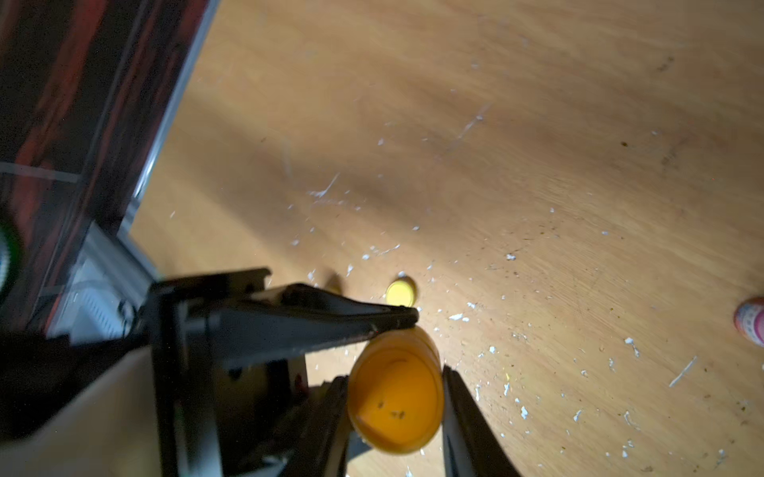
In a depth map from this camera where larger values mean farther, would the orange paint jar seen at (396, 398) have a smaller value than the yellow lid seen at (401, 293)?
yes

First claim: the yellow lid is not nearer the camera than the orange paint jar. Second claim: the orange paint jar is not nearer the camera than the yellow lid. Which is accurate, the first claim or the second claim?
the first claim

